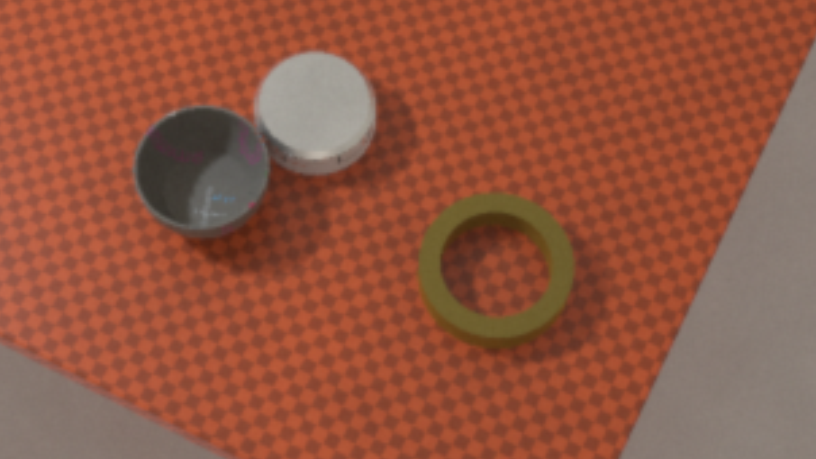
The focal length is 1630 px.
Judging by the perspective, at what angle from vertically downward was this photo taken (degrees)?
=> ~22°
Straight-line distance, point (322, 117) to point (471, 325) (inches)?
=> ~7.1 in
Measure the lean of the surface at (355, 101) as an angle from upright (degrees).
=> ~87°
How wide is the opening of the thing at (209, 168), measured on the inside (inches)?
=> ~3.5 in
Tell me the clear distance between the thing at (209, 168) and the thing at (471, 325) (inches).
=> ~4.4 in
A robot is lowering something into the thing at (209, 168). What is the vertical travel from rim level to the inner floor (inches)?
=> ~1.6 in
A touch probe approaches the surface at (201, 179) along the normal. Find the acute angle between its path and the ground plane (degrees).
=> ~90°
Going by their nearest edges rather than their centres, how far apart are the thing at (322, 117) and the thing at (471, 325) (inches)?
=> ~3.0 in
